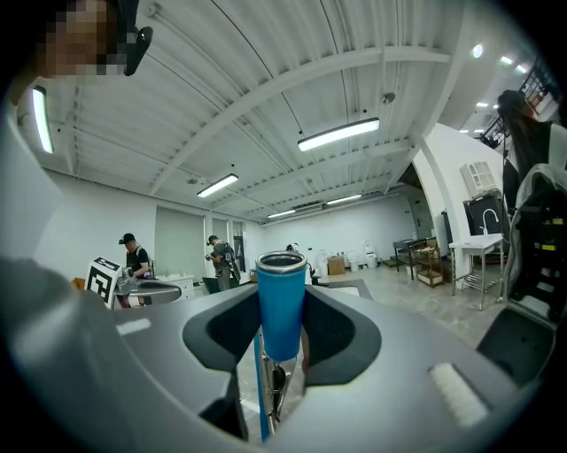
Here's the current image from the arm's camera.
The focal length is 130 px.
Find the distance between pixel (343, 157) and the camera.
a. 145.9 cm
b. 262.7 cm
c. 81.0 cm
b. 262.7 cm

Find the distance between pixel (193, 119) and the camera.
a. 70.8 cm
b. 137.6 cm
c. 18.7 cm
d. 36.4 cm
b. 137.6 cm

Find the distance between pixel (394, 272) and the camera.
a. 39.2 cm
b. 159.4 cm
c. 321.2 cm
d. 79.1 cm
c. 321.2 cm

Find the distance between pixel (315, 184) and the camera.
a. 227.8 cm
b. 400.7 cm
b. 400.7 cm

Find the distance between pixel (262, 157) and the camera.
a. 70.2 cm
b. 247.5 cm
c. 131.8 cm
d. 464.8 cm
b. 247.5 cm

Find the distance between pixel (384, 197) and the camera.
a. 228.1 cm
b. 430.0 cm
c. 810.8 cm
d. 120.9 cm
b. 430.0 cm

